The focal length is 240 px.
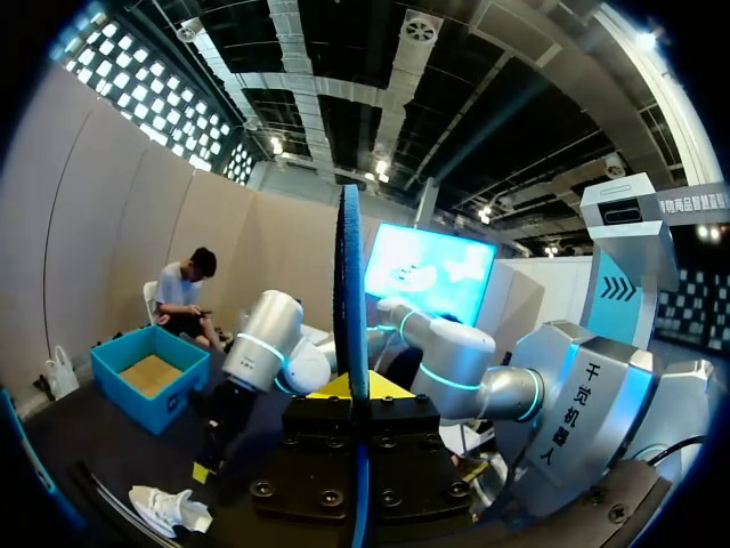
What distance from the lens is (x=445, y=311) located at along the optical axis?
1.731 meters

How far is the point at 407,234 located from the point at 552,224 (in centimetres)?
607.8

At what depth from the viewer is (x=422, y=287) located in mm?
1876

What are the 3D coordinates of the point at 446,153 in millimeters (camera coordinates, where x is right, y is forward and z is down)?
(2011, 5008, -3033)

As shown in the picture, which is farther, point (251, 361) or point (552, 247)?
point (552, 247)

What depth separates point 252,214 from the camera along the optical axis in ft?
8.500

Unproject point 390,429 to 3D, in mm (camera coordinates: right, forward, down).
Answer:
(10, 72, 52)

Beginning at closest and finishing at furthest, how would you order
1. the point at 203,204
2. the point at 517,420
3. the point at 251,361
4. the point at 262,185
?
the point at 251,361, the point at 517,420, the point at 203,204, the point at 262,185

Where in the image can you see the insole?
(350,285)

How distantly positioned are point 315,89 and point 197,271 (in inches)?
160.10

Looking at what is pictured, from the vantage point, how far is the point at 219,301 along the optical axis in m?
2.569

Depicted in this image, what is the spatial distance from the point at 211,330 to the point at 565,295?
3.631 m

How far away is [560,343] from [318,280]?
89.45 inches

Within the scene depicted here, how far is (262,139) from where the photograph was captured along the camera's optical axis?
6.126 meters

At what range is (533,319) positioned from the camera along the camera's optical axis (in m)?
2.408

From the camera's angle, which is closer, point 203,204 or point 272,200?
point 203,204

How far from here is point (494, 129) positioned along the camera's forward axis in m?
3.268

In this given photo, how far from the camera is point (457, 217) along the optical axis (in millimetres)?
7311
